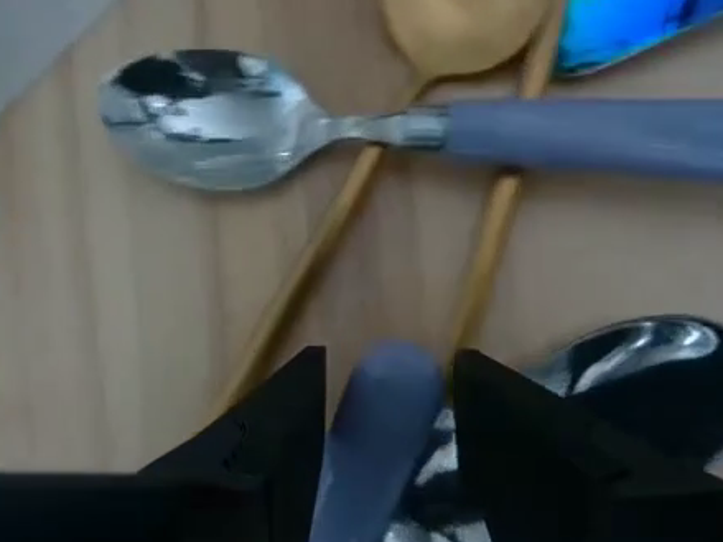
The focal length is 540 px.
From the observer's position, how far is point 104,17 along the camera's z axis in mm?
143

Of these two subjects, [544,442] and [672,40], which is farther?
[672,40]

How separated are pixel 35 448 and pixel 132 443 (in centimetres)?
2.6

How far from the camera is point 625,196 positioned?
124 millimetres

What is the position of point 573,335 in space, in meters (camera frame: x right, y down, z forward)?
(0.048, 0.015, 0.121)

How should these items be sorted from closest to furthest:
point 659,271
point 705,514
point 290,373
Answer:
point 705,514
point 290,373
point 659,271

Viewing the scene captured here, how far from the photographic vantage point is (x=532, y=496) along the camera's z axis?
0.238 feet

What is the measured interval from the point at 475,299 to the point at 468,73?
0.053 meters

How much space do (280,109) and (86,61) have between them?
61mm

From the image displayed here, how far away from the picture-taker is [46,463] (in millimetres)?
129

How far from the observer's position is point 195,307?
0.131 m

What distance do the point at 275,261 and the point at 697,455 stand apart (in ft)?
0.323

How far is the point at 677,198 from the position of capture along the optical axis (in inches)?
4.83

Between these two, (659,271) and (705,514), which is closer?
(705,514)

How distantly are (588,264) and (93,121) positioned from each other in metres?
0.130

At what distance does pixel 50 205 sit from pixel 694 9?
162mm

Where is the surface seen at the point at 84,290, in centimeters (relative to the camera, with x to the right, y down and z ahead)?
(-7.1, 0.5, 13.4)

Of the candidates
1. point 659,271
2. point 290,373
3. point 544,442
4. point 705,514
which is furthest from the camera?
point 659,271

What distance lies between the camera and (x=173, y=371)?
0.424 feet

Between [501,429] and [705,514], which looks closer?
[705,514]

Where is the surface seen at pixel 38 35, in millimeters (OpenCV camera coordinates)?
(-89, -65, 145)

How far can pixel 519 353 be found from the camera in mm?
122

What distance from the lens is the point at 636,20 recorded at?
0.123 metres
